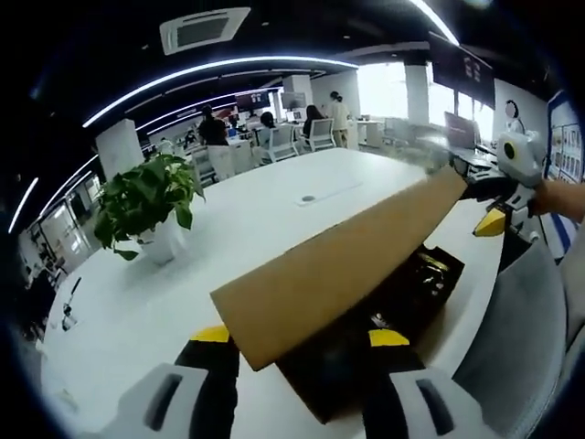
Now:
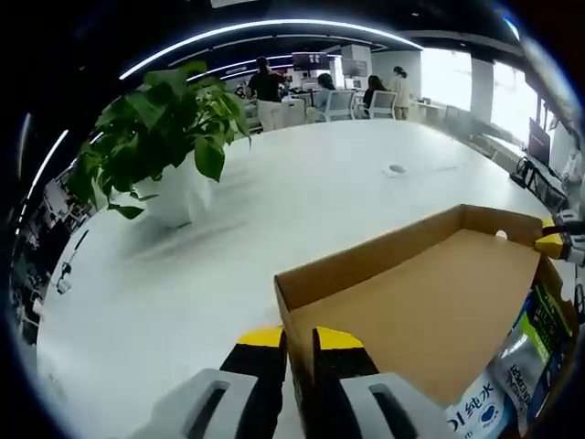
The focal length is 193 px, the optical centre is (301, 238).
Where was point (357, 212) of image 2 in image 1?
[274, 234]
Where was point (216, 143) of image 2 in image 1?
[185, 205]
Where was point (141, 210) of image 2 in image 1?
[137, 253]
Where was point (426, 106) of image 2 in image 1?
[365, 123]
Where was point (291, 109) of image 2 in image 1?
[238, 150]
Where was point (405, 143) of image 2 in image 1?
[323, 173]
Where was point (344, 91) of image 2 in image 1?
[285, 125]
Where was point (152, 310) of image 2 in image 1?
[159, 310]
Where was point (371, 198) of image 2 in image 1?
[284, 223]
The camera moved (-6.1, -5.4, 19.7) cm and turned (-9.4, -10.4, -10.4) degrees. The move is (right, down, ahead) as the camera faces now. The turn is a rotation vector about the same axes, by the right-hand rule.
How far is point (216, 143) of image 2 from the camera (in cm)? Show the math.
Match in image 1: (185, 205)
Lens distortion: too large to triangulate
Depth: about 24.5 cm
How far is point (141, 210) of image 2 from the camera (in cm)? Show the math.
Match in image 1: (137, 253)
Lens distortion: too large to triangulate
Depth: about 31.4 cm
